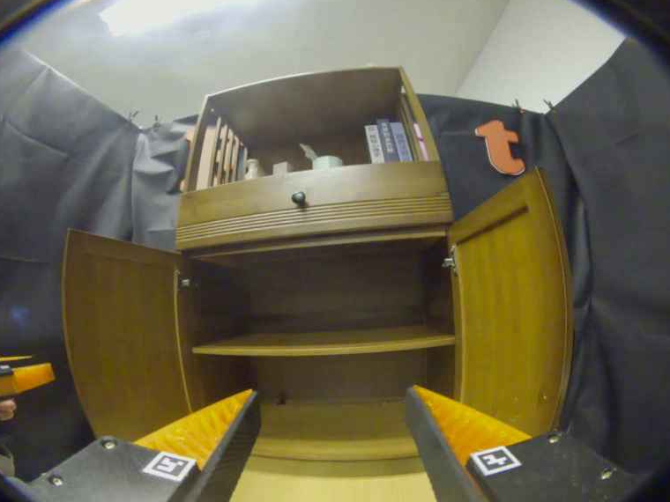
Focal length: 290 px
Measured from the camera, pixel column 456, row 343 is 0.501 m away.
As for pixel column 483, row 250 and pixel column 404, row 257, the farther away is pixel column 404, row 257.
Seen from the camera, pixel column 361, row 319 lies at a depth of 0.871 m.
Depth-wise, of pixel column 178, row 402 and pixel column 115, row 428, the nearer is pixel column 115, row 428.
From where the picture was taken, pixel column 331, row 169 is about 0.551 m away.
